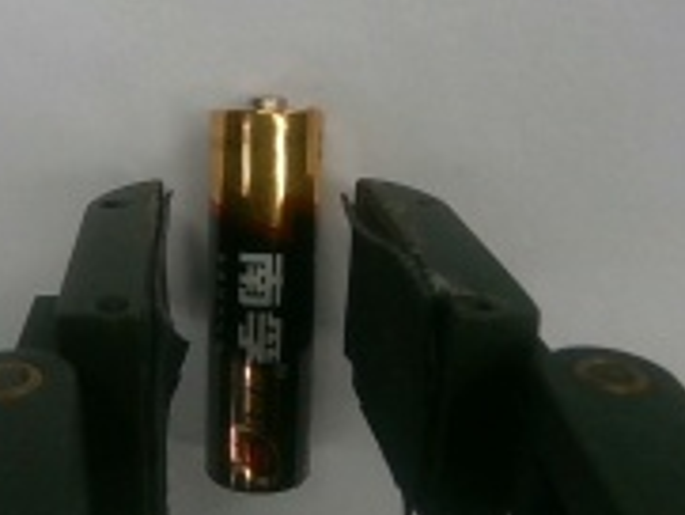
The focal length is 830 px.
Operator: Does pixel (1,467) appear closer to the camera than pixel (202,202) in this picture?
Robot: Yes.
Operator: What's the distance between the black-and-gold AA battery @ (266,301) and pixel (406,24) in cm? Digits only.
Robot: 4.0
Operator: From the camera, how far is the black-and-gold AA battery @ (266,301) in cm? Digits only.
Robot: 10.1
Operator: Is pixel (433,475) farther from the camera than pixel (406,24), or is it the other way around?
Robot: pixel (406,24)
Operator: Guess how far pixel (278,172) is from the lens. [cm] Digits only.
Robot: 9.9
